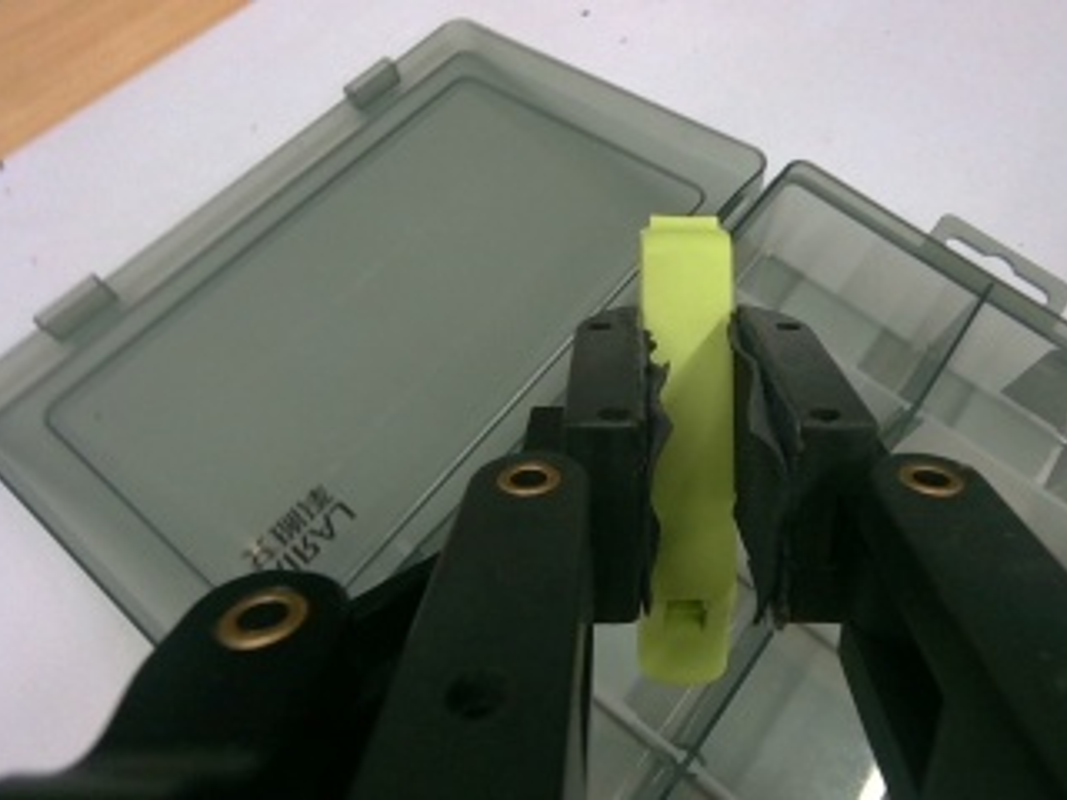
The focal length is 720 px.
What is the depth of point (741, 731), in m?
0.18
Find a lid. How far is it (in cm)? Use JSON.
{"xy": [241, 418], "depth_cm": 20.0}
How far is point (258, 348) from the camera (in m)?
0.21
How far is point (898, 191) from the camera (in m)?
0.26
